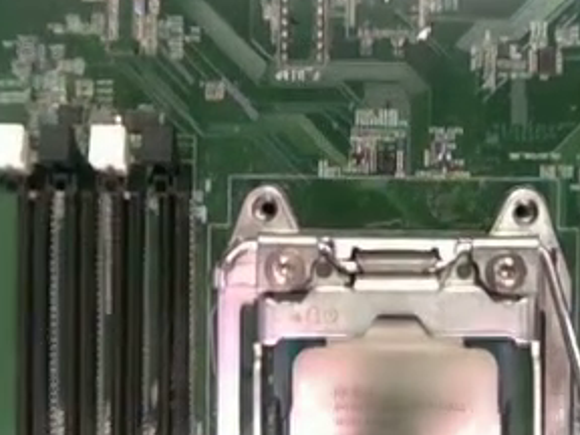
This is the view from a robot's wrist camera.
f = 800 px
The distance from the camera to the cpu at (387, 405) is 16.6 cm.
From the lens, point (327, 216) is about 17.3 cm away.
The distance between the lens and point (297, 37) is 17.2 cm.
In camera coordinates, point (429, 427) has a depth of 16.5 cm.
